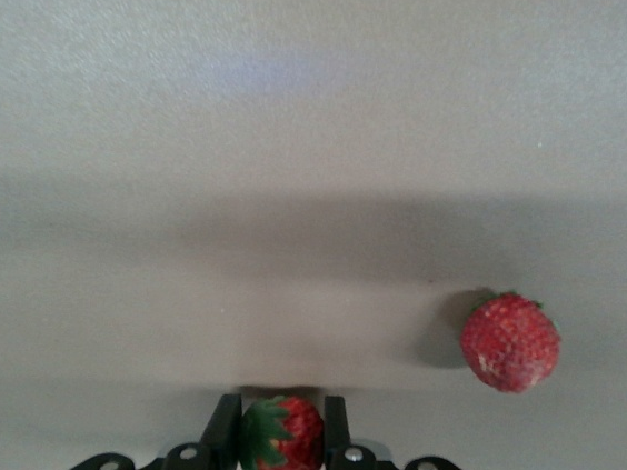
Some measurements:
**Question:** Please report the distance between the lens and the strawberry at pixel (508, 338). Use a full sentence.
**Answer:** The distance from the camera to the strawberry at pixel (508, 338) is 13.2 cm.

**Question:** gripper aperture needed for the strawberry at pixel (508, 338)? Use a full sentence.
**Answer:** The true width of the strawberry at pixel (508, 338) is 2.9 cm.

